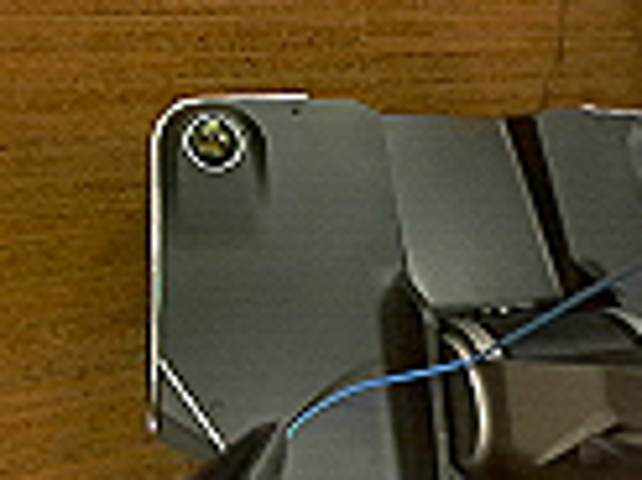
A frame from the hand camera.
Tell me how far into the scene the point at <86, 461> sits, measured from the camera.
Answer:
Looks like 65.2 cm.
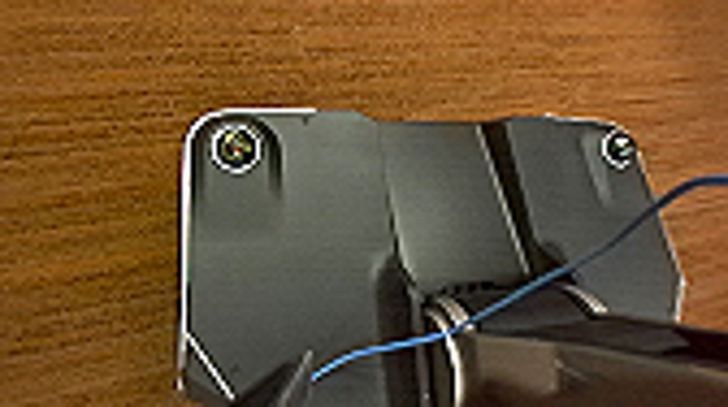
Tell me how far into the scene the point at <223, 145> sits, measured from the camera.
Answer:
Looks like 43.6 cm.
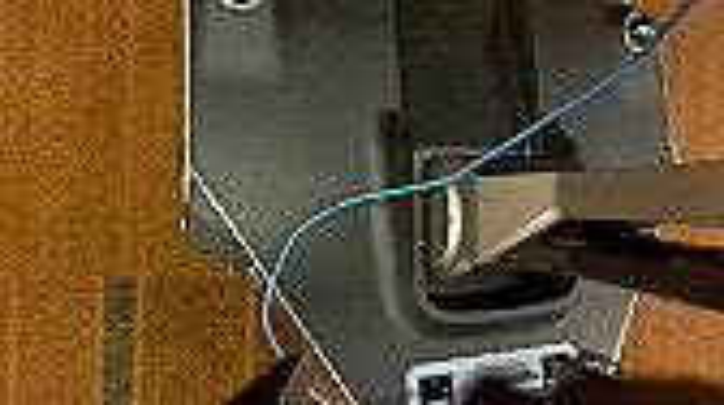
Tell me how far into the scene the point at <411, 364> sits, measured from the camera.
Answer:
Looks like 40.8 cm.
